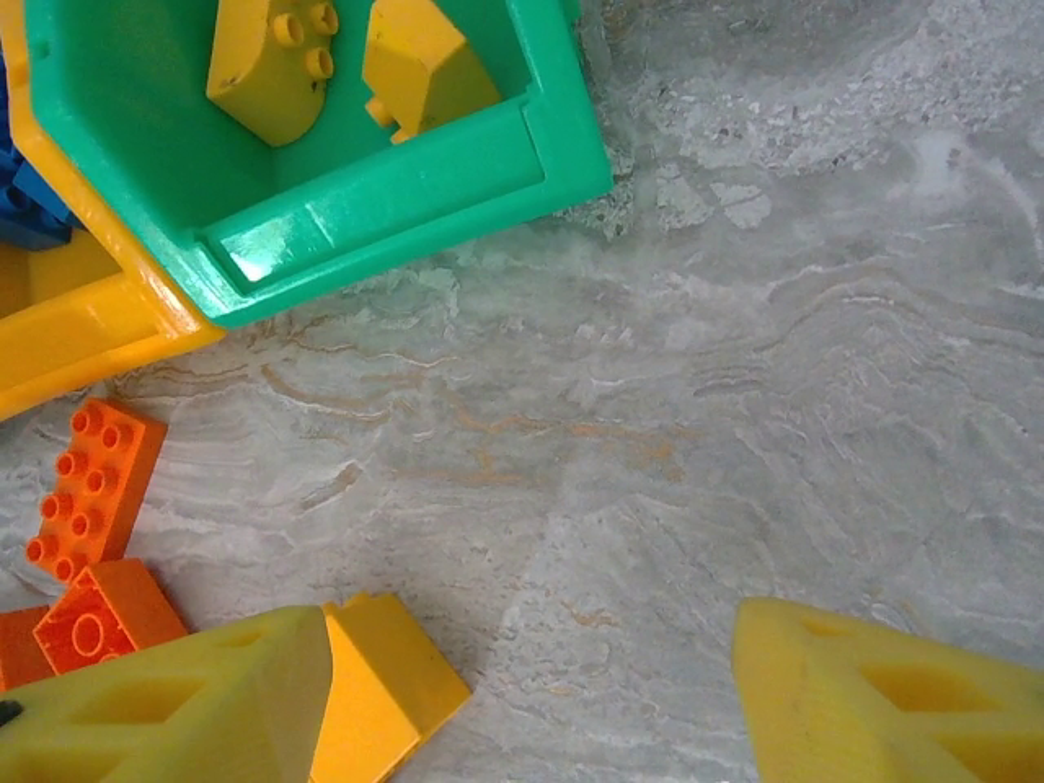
Listing them left to right as the camera sees them, which should I name first, the orange brick at column 95, row 486 or the yellow brick at column 384, row 685?
The orange brick.
If the orange brick at column 95, row 486 and the yellow brick at column 384, row 685 swapped places, on which side of the orange brick at column 95, row 486 would the yellow brick at column 384, row 685 then be in the image, left or right?
Left.
